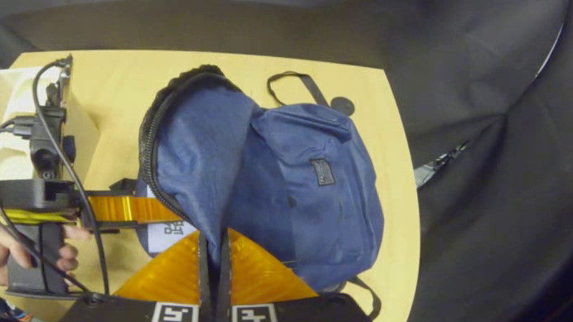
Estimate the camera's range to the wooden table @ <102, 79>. Roughly 0.497 meters
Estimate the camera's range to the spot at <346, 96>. Roughly 0.573 meters
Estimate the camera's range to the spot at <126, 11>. Roughly 0.421 meters
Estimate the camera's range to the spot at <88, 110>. Roughly 0.455 meters
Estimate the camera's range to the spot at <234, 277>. Roughly 0.101 meters
